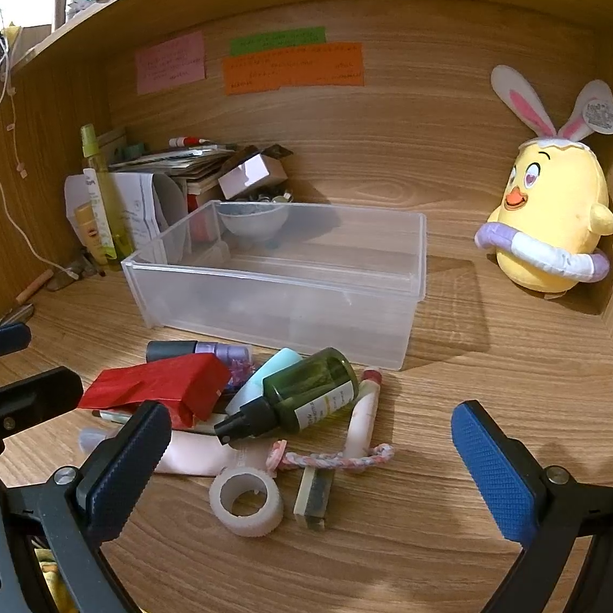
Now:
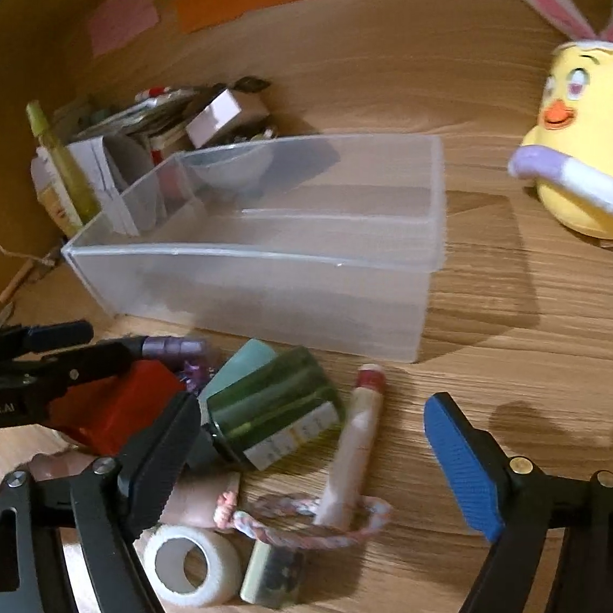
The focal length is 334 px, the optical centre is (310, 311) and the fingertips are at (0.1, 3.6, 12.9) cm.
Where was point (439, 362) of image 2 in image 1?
[417, 371]
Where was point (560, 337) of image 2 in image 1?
[507, 359]
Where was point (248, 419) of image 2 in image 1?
[297, 390]
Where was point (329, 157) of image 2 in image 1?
[334, 222]
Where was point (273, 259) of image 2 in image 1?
[300, 286]
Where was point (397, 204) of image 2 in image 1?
[386, 263]
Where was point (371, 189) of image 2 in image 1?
[367, 250]
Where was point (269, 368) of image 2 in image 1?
[308, 360]
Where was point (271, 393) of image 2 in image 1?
[311, 376]
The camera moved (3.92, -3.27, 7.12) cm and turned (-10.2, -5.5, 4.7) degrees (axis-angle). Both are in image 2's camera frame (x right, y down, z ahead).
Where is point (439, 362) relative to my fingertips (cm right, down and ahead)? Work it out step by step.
In image 1: (417, 371)
Lens distortion: small
Corrected for the turn = (417, 371) rotated by (10.2, 5.5, -4.7) degrees = (454, 302)
Shift in y = 302 - 362 = -60 px
Pixels from centre = 302 - 311 = -9 px
Depth = (focal length * move down - pixels from centre * move ahead) / shift = (334 * (-3.27) - (-9) * 7.12) / (-60) = (-1092.18 - (-64.08)) / (-60) = -1028.1 / (-60) = 17.1 cm
Right of the camera ~ 7.1 cm
Down from the camera ~ 2.8 cm
From the fingertips = (right, down, depth) - fingertips = (7.1, 2.8, 17.1) - (0.1, 3.6, 12.9) = (7.0, -0.8, 4.2) cm
Is that point where the fingertips would close? no
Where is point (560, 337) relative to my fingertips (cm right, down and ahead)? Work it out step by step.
In image 1: (507, 359)
Lens distortion: large, but it mostly cancels out here
Corrected for the turn = (507, 359) rotated by (10.2, 5.5, -4.7) degrees = (553, 282)
Shift in y = 282 - 337 = -55 px
Pixels from centre = 282 - 311 = -29 px
Depth = (focal length * move down - pixels from centre * move ahead) / shift = (334 * (-3.27) - (-29) * 7.12) / (-55) = (-1092.18 - (-206.48)) / (-55) = -885.7 / (-55) = 16.1 cm
Right of the camera ~ 15.3 cm
Down from the camera ~ 1.6 cm
From the fingertips = (right, down, depth) - fingertips = (15.3, 1.6, 16.1) - (0.1, 3.6, 12.9) = (15.2, -2.0, 3.2) cm
Is that point where the fingertips would close? no
